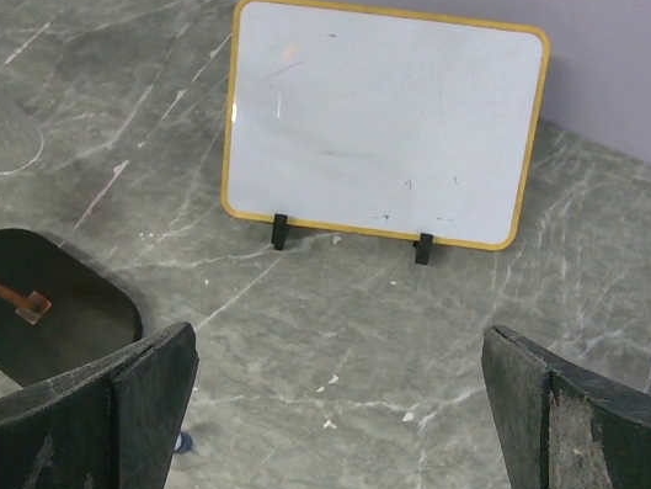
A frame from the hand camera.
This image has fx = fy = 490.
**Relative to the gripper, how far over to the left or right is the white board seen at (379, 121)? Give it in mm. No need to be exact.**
Right 23 mm

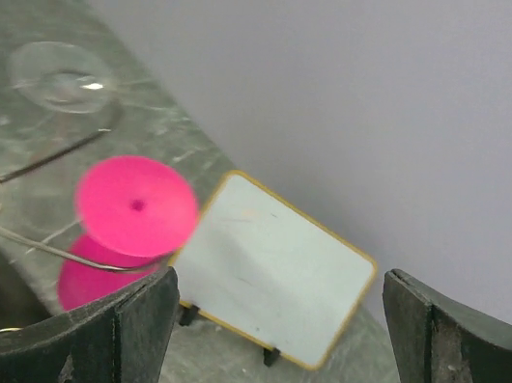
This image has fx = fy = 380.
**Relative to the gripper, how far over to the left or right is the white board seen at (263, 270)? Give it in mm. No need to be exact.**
Left 47 mm

